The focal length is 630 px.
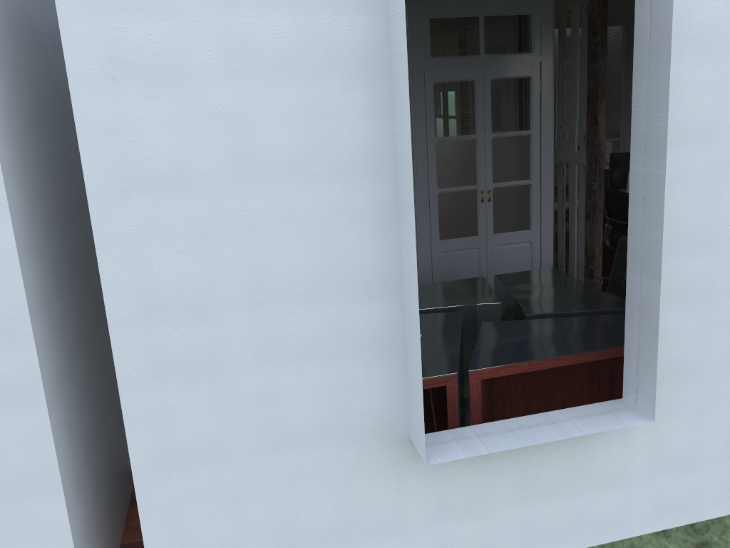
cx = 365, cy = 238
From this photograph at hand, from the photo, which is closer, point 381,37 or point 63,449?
point 381,37

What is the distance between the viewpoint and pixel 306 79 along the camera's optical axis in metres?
2.13

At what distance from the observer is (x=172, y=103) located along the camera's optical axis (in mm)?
2049

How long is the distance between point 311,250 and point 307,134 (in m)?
0.41

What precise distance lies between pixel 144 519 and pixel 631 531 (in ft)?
6.90

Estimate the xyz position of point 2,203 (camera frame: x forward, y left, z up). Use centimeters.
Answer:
(200, 115, 11)

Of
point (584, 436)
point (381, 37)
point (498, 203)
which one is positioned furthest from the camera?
point (498, 203)

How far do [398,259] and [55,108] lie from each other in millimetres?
1635

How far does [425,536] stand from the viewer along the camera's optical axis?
2.61m

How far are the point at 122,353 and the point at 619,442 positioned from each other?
81.6 inches

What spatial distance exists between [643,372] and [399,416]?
994mm

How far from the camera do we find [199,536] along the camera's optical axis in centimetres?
238

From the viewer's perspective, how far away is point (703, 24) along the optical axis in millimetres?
2411

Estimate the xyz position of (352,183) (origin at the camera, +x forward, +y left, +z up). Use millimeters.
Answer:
(2235, 44, 194)

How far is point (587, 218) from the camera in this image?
18.3 ft

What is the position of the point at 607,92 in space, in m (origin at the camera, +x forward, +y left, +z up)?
(8.72, -3.35, 2.02)

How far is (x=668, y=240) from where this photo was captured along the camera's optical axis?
2.58 metres

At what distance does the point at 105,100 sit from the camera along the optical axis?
2000 millimetres

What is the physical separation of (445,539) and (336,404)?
0.80 metres

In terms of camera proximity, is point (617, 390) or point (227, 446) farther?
point (617, 390)

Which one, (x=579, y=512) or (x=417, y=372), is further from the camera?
(x=579, y=512)

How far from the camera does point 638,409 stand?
2.59 meters

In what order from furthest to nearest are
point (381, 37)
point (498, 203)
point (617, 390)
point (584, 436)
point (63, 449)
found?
point (498, 203), point (617, 390), point (584, 436), point (63, 449), point (381, 37)
